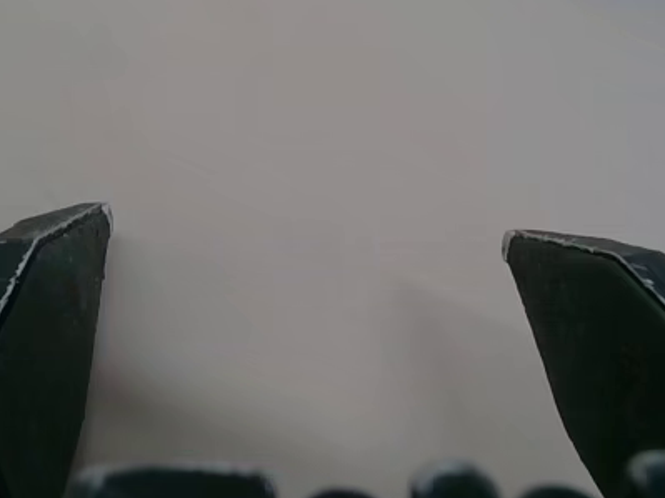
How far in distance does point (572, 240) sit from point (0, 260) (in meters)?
0.07

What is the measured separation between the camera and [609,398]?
0.08 meters

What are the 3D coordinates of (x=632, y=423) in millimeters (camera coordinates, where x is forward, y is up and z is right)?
(77, -19, 32)

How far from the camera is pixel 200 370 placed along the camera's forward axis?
0.10 m

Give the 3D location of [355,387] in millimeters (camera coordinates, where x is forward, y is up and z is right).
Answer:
(110, -22, 4)

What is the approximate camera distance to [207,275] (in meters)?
0.11

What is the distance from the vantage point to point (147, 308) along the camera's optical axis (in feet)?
0.33

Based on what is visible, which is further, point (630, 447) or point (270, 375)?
point (270, 375)

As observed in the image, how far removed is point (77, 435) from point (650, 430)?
6.4cm

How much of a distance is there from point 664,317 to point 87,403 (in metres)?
0.07

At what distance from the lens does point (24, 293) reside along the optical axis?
6.5 centimetres

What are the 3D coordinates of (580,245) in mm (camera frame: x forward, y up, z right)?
(84, 1, 30)

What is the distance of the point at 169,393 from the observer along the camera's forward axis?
9.5 centimetres

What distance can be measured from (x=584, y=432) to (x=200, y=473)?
0.175 ft

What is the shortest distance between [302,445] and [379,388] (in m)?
0.02

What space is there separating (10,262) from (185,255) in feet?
0.14

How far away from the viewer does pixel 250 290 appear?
11.2 centimetres

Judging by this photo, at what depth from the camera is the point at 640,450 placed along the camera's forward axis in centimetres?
7.5

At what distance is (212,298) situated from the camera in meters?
0.11
